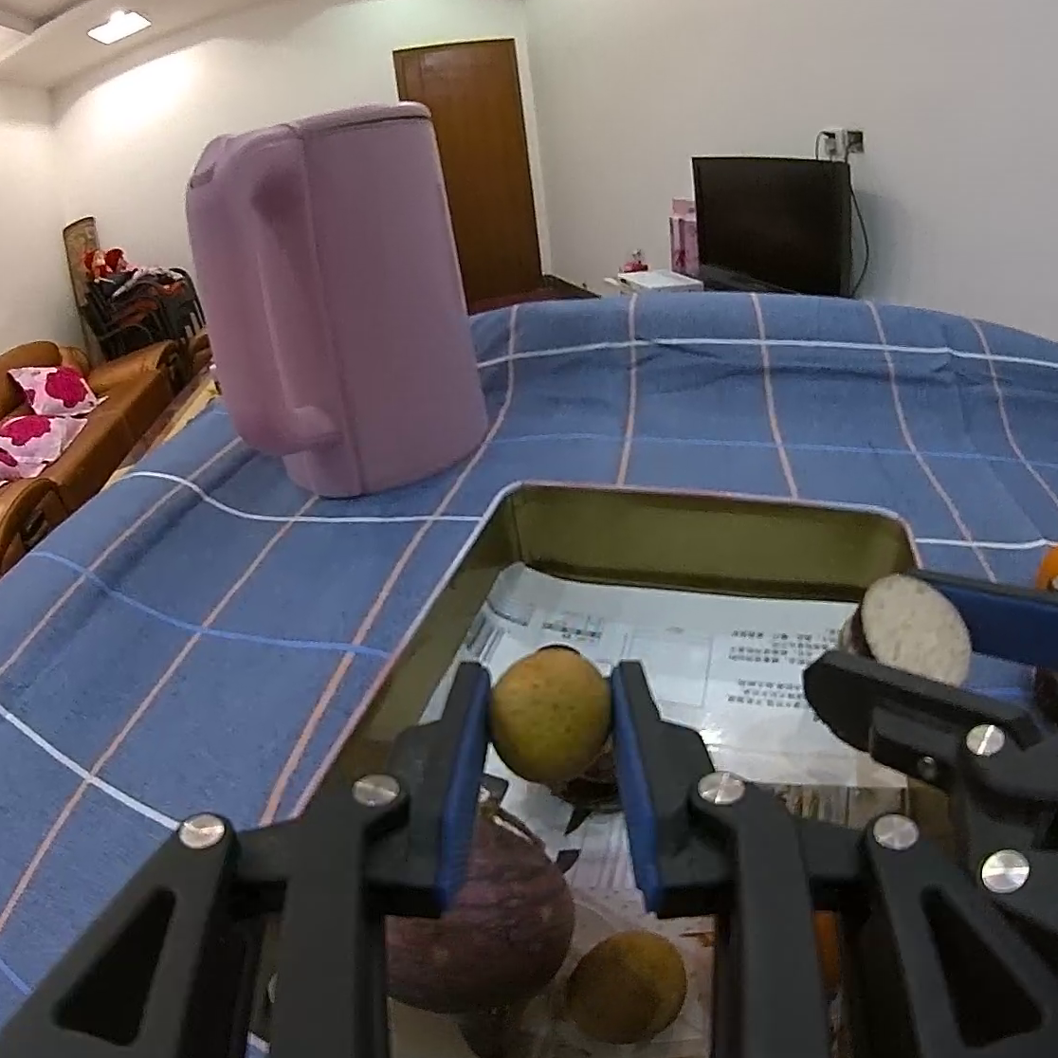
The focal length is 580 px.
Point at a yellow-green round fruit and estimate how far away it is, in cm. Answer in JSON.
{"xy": [549, 711], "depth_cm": 10.6}
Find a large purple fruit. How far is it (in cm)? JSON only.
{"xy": [485, 915], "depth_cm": 9.0}
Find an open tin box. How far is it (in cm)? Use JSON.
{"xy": [699, 517], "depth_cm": 20.6}
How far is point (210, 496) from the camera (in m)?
0.317
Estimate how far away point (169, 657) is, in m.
0.216
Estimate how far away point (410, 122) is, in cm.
24.6
